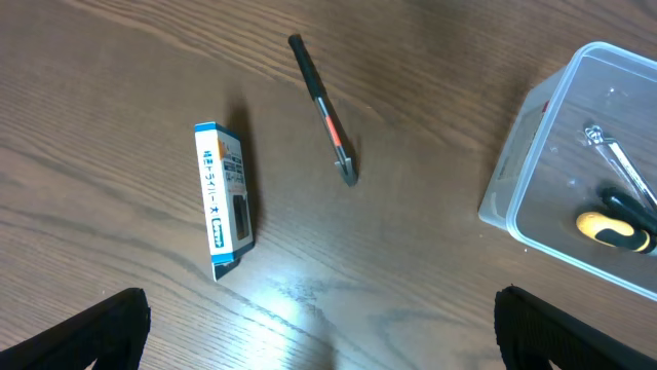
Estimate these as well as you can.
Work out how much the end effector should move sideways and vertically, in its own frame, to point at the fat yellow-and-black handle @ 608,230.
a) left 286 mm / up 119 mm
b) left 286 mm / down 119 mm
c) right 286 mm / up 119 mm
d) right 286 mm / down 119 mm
d

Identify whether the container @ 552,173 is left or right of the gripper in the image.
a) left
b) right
b

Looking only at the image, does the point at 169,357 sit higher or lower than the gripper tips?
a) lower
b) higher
a

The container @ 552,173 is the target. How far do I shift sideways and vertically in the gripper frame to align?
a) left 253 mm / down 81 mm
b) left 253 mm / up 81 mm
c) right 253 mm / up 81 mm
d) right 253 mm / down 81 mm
d

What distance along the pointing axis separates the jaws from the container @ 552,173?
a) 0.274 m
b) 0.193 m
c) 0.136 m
a

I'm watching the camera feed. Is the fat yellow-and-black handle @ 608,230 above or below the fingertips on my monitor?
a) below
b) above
b

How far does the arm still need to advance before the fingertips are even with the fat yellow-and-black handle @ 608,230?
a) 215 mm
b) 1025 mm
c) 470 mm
a

